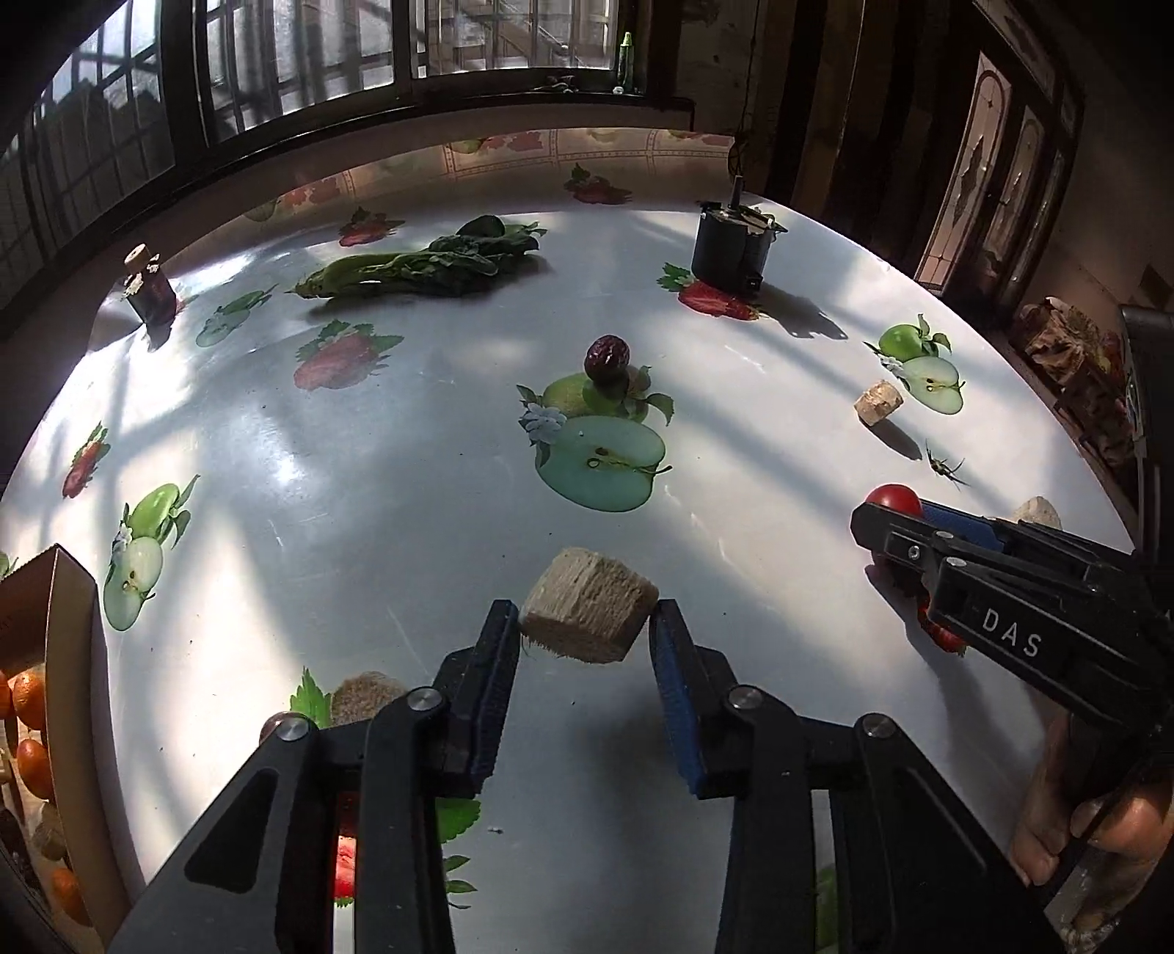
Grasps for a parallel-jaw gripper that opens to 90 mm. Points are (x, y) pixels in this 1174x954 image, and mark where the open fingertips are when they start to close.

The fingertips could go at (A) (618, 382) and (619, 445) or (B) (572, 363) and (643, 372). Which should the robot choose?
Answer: B

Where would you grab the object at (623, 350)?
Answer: [[566, 365], [648, 372]]

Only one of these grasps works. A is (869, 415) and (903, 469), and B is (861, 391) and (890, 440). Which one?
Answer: B

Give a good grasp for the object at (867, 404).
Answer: [[858, 393], [893, 438]]

